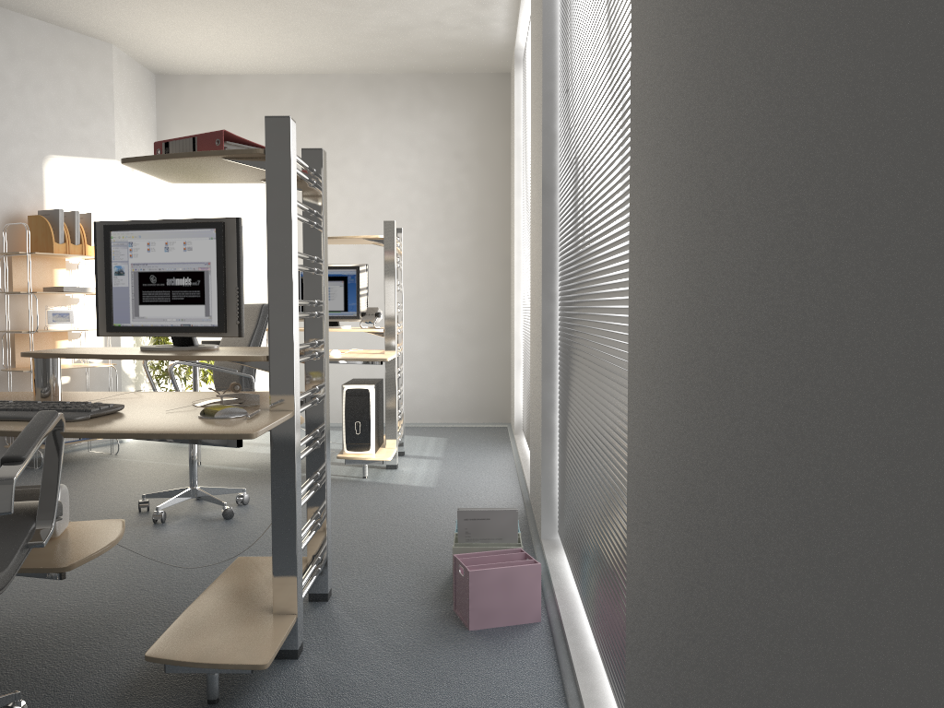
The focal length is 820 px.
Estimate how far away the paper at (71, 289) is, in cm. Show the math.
Edges: (42, 288), (94, 290)
Real size ≈ 35.3 cm
Apparent size = √((94 − 42)² + (290 − 288)²) = 52 px
Depth = focal length × real size / apparent size = 820 × 35.3 / 52 = 556.7 cm
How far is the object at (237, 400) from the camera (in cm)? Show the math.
Edges: (221, 400), (260, 400)
Real size ≈ 11.6 cm
Apparent size = 260 − 221 = 39 px
Depth = focal length × real size / apparent size = 820 × 11.6 / 39 = 243.9 cm
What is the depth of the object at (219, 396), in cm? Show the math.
Edges: (196, 406), (239, 384)
Real size ≈ 15.0 cm
Apparent size = √((239 − 196)² + (406 − 384)²) = 48 px
Depth = focal length × real size / apparent size = 820 × 15.0 / 48 = 256.2 cm
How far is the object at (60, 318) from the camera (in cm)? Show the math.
Edges: (46, 318), (75, 318)
Real size ≈ 19.3 cm
Apparent size = 75 − 46 = 29 px
Depth = focal length × real size / apparent size = 820 × 19.3 / 29 = 545.7 cm
